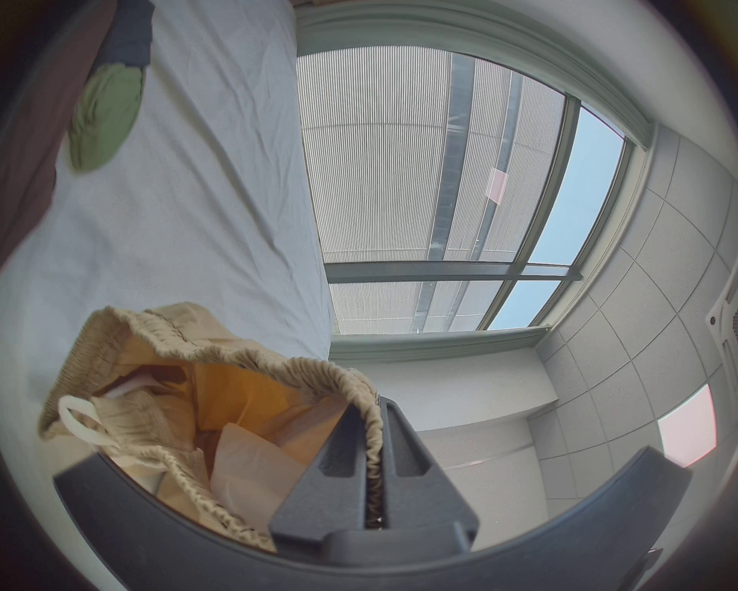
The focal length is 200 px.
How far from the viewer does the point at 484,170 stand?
40.05 inches

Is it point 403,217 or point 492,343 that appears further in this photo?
point 492,343

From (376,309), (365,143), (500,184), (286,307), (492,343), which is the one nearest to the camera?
(286,307)

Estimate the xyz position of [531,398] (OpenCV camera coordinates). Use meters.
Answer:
(1.965, 1.237, 1.820)

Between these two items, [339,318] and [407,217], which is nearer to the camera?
[407,217]

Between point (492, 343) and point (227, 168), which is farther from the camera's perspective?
point (492, 343)

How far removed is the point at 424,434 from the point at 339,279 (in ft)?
5.74

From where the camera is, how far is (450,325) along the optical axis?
2.01 meters

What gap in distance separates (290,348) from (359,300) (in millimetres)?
1009

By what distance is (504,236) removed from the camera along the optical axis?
1.36 m

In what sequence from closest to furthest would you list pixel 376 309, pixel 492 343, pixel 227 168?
pixel 227 168 → pixel 376 309 → pixel 492 343

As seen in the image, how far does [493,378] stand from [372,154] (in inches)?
99.49

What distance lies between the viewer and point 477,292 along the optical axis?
5.622ft

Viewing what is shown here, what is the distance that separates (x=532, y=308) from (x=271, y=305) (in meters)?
2.71

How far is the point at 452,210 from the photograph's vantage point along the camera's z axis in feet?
4.02

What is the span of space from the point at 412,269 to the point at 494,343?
4.943ft

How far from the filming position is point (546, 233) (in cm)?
134.3

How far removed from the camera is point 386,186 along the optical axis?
3.661ft

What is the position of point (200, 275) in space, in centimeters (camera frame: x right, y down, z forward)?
(-30.3, -3.7, 29.4)

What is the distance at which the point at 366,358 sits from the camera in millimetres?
2048

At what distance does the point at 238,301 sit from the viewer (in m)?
0.41

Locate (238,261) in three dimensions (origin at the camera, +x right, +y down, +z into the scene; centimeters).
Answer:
(-30.0, -8.0, 40.9)

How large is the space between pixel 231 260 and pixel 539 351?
3.33 metres
